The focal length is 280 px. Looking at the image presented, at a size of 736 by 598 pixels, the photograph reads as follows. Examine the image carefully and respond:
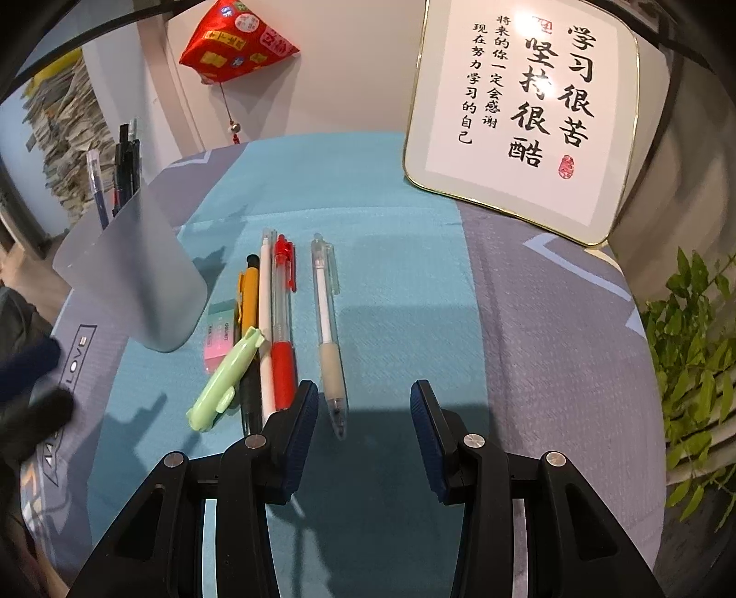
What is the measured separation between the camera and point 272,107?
45.0 cm

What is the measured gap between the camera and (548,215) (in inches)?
7.40

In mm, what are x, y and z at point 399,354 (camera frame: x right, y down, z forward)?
(18, 22, 151)

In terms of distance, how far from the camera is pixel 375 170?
250mm

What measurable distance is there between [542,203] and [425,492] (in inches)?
8.74

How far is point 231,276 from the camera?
18.9 centimetres

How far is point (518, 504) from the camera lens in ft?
0.340

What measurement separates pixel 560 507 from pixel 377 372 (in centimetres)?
11.0

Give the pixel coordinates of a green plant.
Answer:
(690, 345)

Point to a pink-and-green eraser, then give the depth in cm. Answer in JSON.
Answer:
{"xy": [217, 340], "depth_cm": 14.9}

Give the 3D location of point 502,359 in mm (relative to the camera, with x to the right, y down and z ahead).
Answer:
(76, 25, 145)

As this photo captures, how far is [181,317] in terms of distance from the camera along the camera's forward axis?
0.511 feet

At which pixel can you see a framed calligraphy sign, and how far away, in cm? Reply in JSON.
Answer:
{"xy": [520, 115], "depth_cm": 15.7}

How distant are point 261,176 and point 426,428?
28.7 centimetres

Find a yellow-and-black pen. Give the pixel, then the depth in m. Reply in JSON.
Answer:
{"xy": [249, 294], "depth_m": 0.171}

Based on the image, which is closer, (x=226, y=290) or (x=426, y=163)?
(x=226, y=290)

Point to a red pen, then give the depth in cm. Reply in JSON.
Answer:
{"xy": [283, 322], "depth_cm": 16.1}

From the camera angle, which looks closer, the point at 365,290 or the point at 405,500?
the point at 405,500

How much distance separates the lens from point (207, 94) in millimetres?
406

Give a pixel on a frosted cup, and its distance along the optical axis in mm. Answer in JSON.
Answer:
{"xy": [134, 275], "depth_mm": 113}

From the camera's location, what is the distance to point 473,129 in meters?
0.181

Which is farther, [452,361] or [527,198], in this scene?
[527,198]

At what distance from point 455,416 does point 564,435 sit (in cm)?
8.7
